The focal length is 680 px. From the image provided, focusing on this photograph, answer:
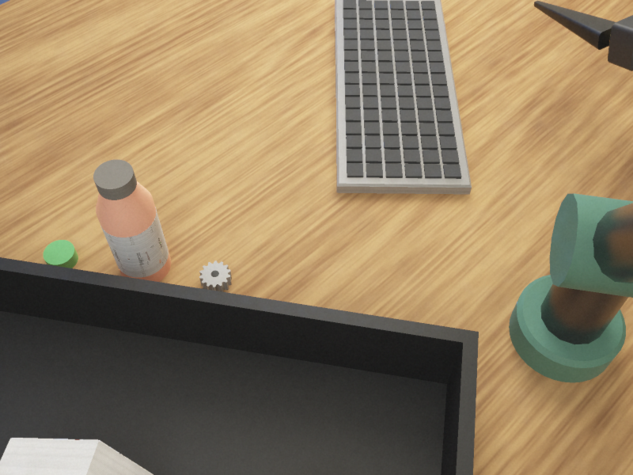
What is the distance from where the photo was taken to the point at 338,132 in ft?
2.286

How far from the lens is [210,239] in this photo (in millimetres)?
633

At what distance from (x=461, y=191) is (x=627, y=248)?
287 millimetres

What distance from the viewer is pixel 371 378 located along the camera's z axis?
0.549m

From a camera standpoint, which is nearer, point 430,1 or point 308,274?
point 308,274

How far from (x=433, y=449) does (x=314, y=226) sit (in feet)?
0.761

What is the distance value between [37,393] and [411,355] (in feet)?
0.972

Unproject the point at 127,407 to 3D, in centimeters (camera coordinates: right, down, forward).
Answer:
(-14.8, 13.3, 53.4)

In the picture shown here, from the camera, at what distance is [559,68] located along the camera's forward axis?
778 mm

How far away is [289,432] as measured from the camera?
1.714ft

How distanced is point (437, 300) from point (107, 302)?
0.278 m

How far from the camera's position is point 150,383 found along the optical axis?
546 millimetres

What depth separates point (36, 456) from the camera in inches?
16.93

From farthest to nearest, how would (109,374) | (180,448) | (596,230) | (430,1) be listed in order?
(430,1) → (109,374) → (180,448) → (596,230)

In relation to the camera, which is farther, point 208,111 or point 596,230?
point 208,111

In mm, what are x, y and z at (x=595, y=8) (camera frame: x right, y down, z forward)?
(347, -285, 845)

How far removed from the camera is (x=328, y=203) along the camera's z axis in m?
0.659
